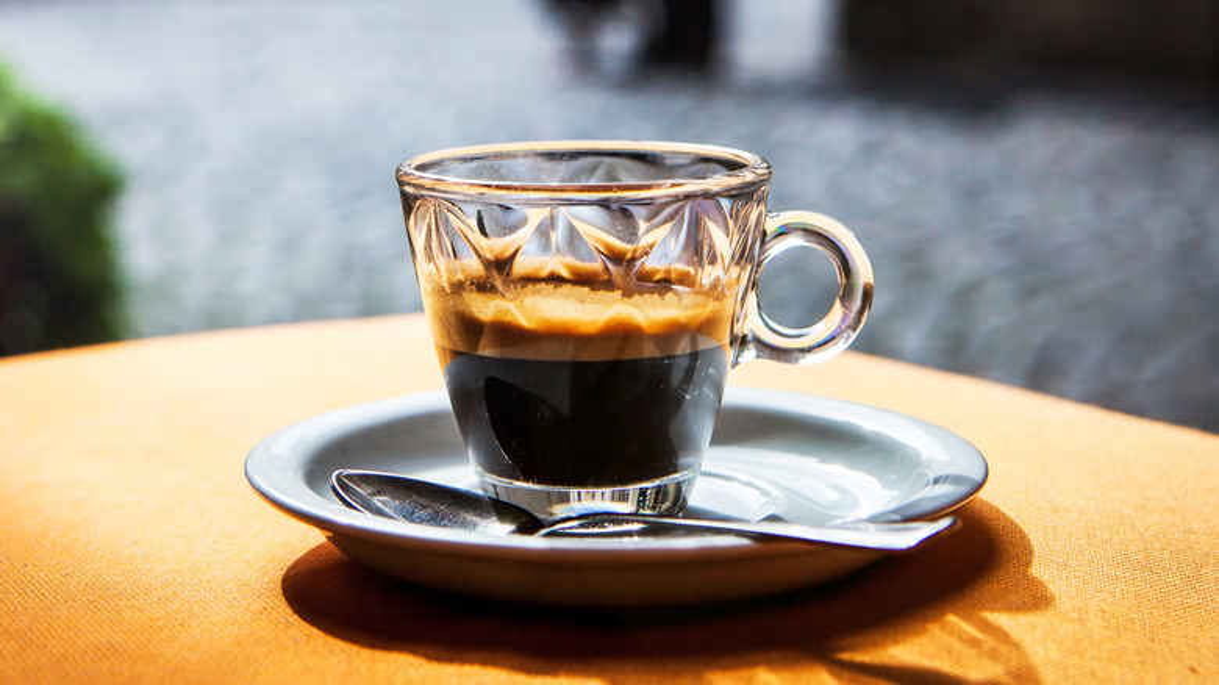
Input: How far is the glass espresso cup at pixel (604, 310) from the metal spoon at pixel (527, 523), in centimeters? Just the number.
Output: 3.8
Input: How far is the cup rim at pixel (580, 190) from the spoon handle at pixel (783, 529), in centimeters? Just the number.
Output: 6.6
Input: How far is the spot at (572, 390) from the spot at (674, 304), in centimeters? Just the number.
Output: 2.3
